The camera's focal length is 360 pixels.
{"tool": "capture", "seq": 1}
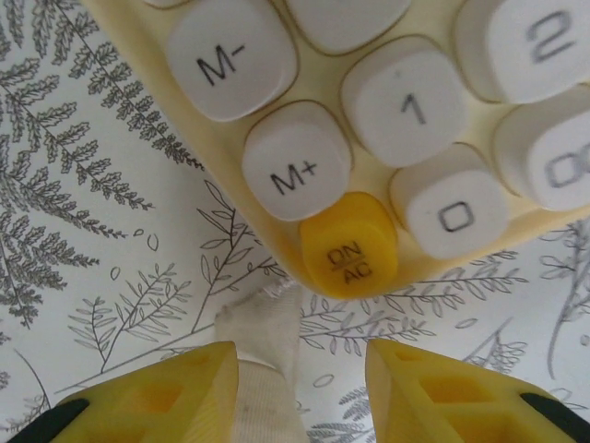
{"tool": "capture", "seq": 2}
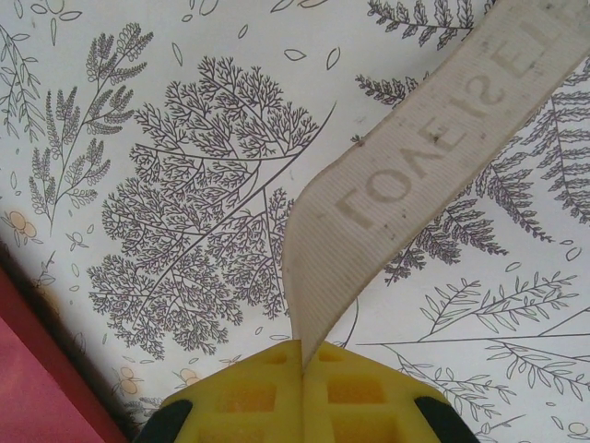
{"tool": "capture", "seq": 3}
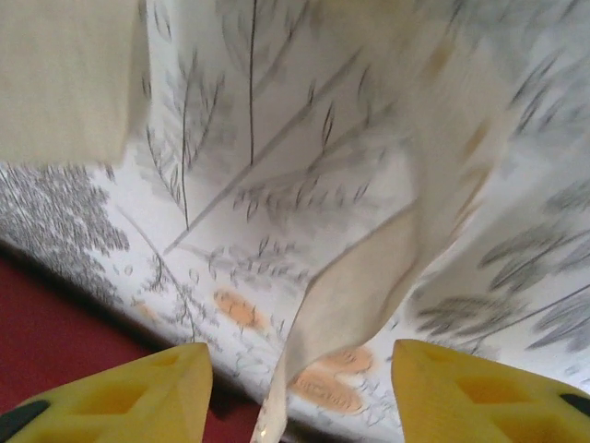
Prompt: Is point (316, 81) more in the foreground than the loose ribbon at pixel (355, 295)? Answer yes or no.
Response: yes

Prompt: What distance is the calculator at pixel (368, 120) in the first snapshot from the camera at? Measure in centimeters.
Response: 5.2cm

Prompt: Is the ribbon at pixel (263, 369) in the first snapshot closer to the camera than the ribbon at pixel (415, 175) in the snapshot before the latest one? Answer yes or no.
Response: no

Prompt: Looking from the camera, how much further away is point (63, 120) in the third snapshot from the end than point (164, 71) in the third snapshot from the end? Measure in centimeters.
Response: 2.6cm

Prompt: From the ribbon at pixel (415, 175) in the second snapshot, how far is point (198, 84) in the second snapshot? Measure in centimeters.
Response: 8.2cm

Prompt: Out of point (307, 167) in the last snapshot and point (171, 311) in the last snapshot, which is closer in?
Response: point (307, 167) in the last snapshot

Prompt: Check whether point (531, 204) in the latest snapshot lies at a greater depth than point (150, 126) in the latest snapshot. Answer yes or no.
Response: no

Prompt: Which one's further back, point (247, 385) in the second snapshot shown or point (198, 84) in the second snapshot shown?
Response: point (198, 84) in the second snapshot shown

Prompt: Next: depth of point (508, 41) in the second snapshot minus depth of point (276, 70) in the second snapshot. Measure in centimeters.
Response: -2.8cm

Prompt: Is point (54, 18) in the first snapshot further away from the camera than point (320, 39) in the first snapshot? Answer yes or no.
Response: yes

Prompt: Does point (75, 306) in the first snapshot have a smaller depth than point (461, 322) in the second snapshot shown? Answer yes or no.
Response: yes

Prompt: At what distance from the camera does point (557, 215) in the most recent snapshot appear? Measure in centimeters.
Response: 6.2cm

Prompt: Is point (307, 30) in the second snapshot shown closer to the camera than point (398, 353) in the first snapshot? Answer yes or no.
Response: no

